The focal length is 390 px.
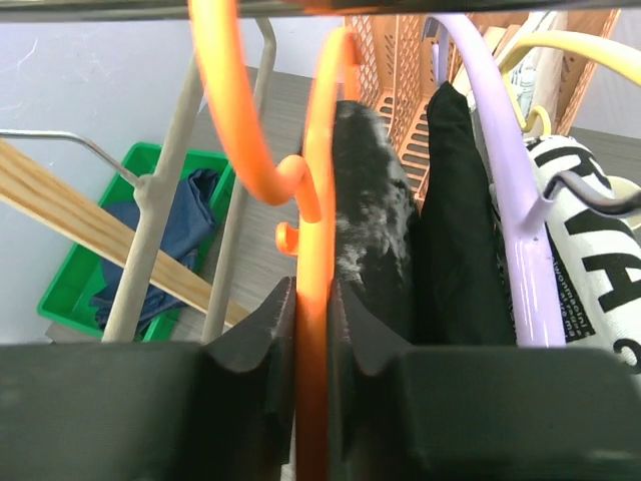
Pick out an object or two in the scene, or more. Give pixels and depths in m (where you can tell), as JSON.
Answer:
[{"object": "plain black garment", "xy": [455, 199], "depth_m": 0.245}, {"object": "purple hanger", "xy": [521, 230]}, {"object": "white cloth", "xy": [592, 260], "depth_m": 0.192}, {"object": "green bin", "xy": [71, 277], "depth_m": 0.720}, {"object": "orange hanger", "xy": [311, 252]}]

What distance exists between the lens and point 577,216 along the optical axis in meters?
0.200

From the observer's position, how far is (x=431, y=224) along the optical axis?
0.254 m

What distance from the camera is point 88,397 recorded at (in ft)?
0.101

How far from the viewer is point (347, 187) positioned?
0.172m

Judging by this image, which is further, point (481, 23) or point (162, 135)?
point (162, 135)

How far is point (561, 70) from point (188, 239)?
23.54 inches

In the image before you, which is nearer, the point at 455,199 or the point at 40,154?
the point at 455,199

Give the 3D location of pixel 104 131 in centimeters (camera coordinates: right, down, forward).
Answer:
(-41.3, -20.6, 73.9)

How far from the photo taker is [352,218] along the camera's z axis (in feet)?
0.556

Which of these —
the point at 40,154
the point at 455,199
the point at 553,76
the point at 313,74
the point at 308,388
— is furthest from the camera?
the point at 313,74

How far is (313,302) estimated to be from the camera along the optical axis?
11.9 centimetres

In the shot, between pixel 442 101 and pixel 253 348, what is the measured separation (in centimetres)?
24.7

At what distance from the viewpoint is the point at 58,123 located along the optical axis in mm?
661

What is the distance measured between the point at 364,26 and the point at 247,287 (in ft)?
1.520

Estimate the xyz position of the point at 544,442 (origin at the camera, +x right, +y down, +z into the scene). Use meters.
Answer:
(0.016, 0.015, 0.029)

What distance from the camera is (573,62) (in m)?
0.532

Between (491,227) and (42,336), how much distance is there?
0.849 metres
